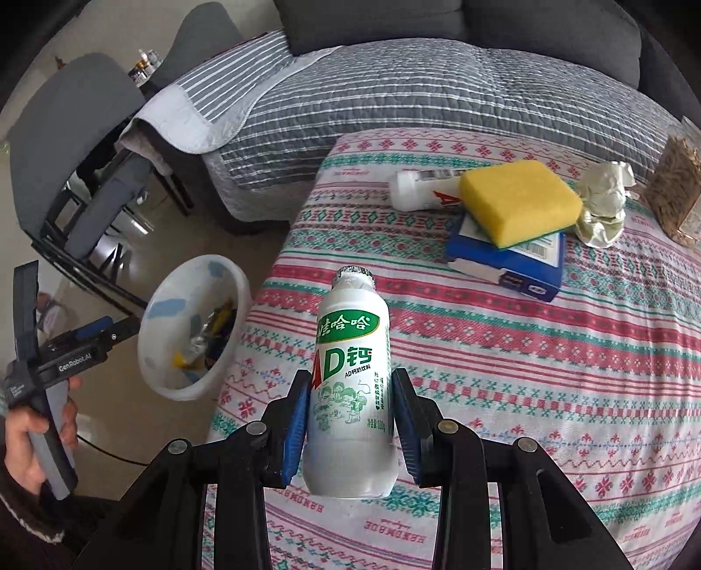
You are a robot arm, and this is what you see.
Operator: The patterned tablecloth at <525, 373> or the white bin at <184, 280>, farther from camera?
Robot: The white bin
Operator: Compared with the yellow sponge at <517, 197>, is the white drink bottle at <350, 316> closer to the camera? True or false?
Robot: True
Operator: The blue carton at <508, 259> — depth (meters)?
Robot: Approx. 0.166 m
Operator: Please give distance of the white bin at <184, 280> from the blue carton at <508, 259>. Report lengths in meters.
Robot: Approx. 0.389 m
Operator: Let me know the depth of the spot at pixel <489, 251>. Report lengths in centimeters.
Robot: Approx. 17.2 cm
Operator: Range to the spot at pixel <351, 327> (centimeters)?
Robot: Approx. 11.1 cm
